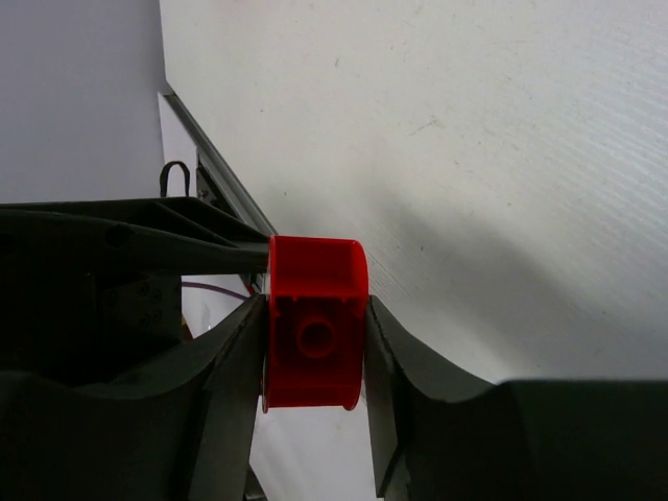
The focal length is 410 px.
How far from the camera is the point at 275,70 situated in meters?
0.36

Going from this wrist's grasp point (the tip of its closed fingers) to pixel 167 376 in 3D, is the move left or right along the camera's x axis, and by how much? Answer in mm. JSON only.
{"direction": "left", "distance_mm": 24}

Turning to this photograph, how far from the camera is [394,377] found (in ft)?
0.25

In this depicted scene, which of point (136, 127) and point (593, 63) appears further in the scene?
point (136, 127)

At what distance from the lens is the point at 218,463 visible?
0.260 ft

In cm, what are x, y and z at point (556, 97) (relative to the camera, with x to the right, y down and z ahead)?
(9.4, -6.8, 17.2)

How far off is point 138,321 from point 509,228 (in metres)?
0.19

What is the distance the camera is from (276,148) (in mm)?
404

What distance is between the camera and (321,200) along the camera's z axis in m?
0.36

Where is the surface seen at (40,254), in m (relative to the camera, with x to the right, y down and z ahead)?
(-0.093, -0.001, 0.128)

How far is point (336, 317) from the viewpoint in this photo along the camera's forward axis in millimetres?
133

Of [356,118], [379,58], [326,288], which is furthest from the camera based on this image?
[356,118]

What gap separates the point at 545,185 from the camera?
18.6 centimetres

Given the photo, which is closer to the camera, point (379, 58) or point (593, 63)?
point (593, 63)

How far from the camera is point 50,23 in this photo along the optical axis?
0.57 metres

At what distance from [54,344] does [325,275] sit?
0.11 meters

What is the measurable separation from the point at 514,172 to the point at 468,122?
0.120 ft

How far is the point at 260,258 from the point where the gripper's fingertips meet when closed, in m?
0.03

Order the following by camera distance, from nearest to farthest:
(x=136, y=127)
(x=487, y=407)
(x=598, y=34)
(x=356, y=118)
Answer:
(x=487, y=407)
(x=598, y=34)
(x=356, y=118)
(x=136, y=127)

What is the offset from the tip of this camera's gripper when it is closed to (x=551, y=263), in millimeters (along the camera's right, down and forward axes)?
(110, -13, 44)

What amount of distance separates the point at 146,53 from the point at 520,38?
664 millimetres

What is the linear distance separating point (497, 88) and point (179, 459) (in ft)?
0.65

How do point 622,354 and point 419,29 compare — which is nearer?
point 622,354

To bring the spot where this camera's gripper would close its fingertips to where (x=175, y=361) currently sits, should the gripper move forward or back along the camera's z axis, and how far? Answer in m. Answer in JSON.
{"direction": "back", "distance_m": 0.066}

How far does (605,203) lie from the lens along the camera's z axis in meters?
0.17

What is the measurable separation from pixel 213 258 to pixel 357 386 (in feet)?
0.24

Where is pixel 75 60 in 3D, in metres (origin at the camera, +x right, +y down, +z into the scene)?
(-0.395, -0.301, 0.617)
